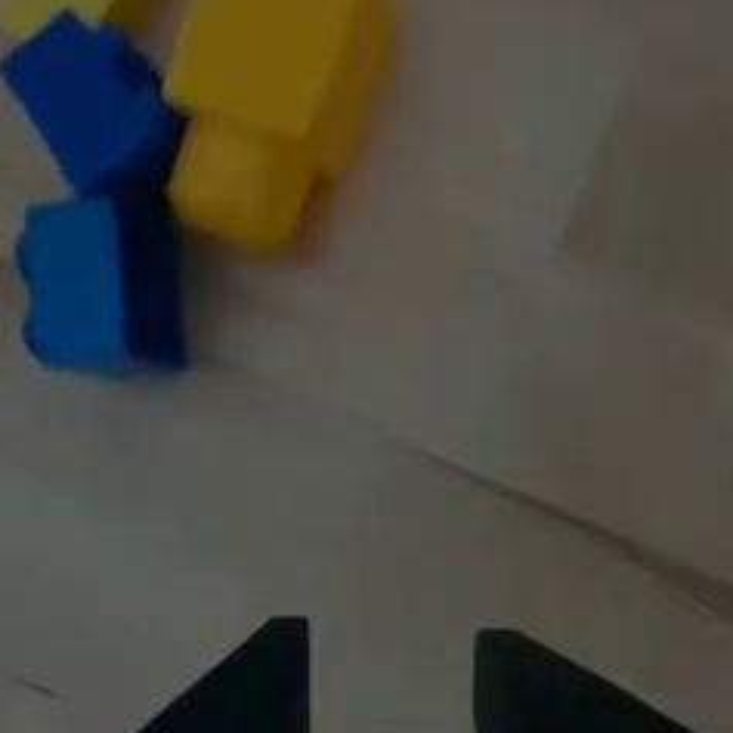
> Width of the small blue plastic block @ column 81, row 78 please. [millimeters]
approx. 26mm
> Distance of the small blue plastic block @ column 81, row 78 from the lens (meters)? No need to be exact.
approx. 0.19m
